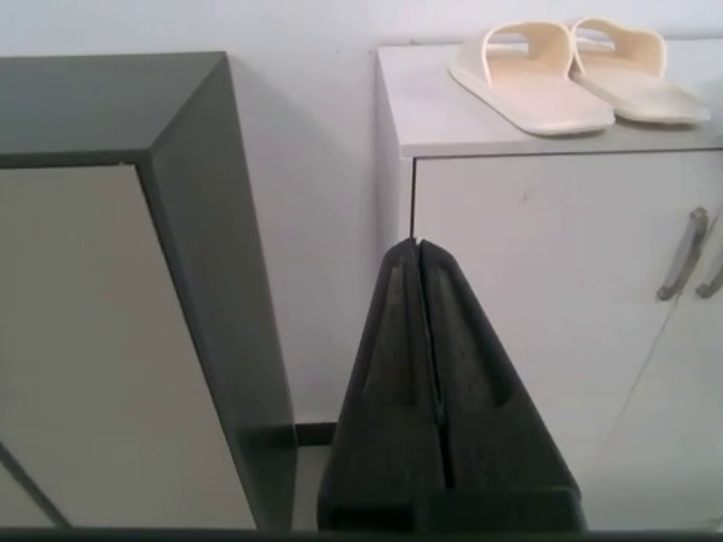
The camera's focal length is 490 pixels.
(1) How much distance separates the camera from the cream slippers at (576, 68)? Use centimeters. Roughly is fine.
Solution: 46 cm.
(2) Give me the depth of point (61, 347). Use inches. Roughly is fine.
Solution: 18 in.
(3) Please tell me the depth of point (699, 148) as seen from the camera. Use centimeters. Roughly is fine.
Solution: 39 cm.
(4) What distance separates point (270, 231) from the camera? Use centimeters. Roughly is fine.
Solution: 69 cm.
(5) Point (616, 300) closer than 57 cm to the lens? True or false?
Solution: True.
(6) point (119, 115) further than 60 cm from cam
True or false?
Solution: False.
